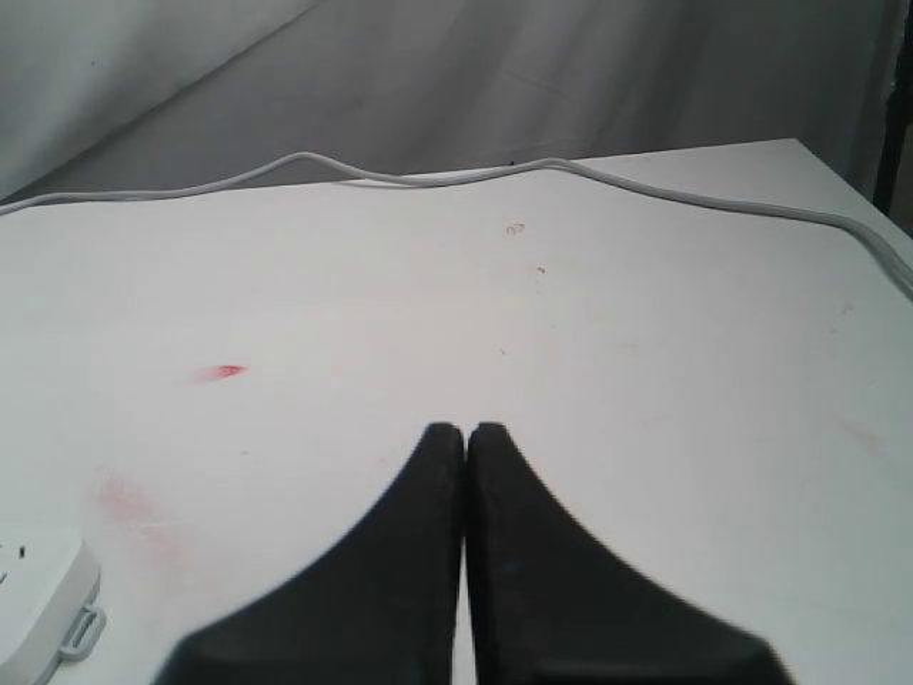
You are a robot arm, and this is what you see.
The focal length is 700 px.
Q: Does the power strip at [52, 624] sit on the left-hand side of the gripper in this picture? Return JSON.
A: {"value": true}
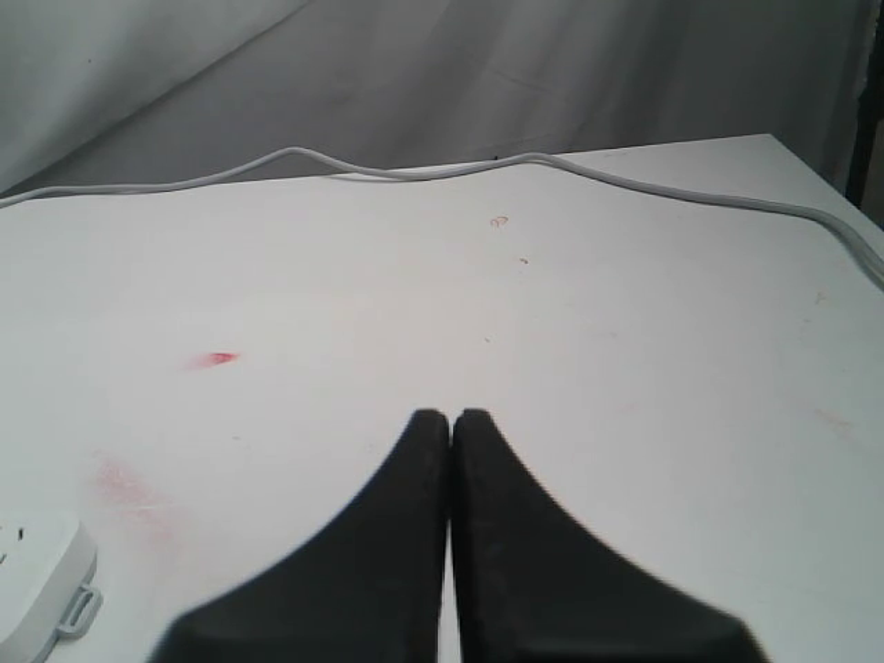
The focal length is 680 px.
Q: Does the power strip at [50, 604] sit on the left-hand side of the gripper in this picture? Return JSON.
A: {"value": true}
